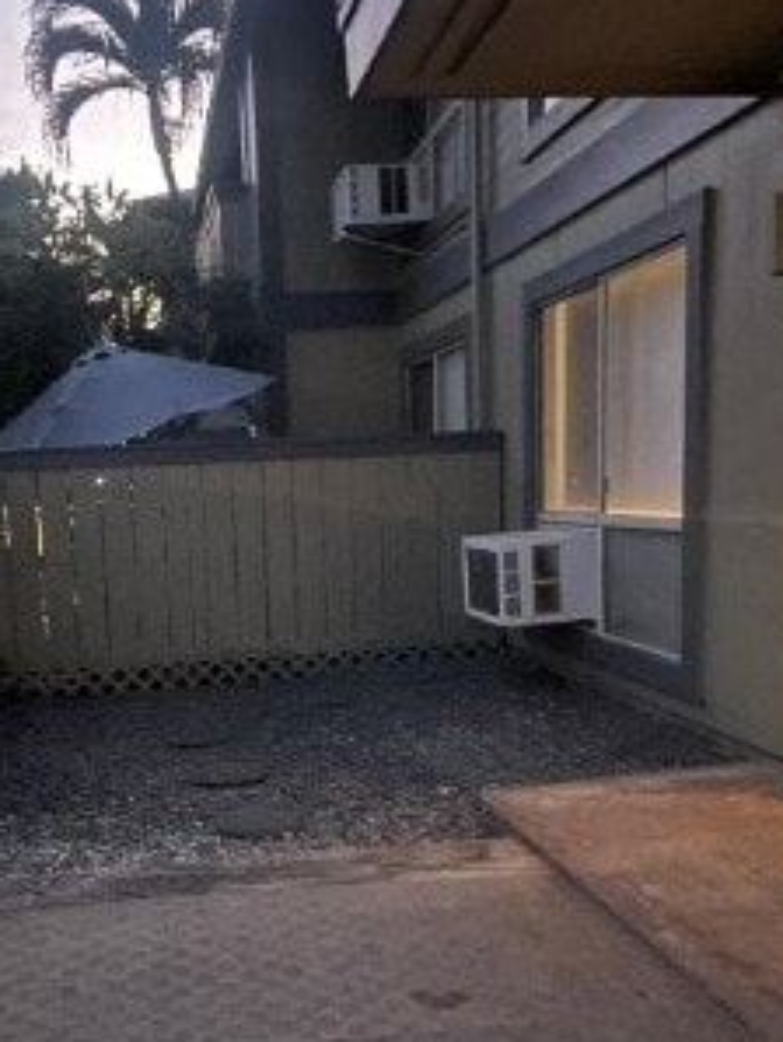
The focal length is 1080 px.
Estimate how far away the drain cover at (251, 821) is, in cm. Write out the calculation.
Edge pixels: (211, 818), (302, 818)
Real span ≈ 34.0 cm
Span in the image = 302 − 211 = 91 px
Distance = focal length × real span ÷ span in the image = 1080 × 34.0 ÷ 91 = 403.5 cm
